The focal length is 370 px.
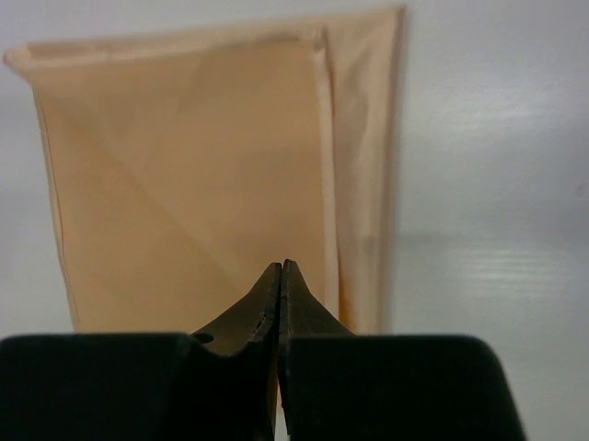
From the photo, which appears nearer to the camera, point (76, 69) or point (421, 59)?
point (421, 59)

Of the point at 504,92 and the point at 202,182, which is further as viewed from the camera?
the point at 202,182

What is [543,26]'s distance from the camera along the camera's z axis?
0.180m

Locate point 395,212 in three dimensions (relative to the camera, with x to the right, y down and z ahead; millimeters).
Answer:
(59, -6, 217)

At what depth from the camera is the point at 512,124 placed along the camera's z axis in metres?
0.192

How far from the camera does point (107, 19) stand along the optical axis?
243mm

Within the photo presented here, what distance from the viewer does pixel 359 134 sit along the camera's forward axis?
21.3 cm

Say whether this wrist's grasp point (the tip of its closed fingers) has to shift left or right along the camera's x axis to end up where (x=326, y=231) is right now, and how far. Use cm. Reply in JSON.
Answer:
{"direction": "right", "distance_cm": 2.4}

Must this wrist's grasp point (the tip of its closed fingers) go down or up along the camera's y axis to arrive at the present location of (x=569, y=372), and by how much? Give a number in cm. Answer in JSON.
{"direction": "down", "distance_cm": 6.7}

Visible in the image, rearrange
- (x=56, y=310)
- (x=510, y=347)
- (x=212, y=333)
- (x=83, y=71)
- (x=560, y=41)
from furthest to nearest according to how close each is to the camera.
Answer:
(x=56, y=310)
(x=83, y=71)
(x=510, y=347)
(x=560, y=41)
(x=212, y=333)

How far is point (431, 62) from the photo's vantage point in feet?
0.645

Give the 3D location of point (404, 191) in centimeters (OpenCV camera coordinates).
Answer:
(6.3, -1.9, 21.3)

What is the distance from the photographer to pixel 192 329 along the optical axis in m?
0.269

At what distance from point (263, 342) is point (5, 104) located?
0.325m

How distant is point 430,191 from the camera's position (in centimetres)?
20.9

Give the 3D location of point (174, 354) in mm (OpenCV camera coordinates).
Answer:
(-11, 12, 33)

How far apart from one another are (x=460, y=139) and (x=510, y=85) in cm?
3.5

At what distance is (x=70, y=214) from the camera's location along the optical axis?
282 millimetres

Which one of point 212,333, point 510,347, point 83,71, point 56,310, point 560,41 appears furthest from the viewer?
point 56,310

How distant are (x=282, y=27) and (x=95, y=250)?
214mm

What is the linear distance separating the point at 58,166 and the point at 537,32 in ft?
1.062

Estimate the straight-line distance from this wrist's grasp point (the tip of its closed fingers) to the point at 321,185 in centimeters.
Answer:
8.8

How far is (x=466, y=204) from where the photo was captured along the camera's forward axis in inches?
8.08

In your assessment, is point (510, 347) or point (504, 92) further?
point (510, 347)

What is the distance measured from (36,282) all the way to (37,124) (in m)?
0.132

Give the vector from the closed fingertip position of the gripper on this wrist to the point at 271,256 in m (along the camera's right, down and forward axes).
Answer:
(-0.011, 0.003, 0.091)

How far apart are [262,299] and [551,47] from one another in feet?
0.634
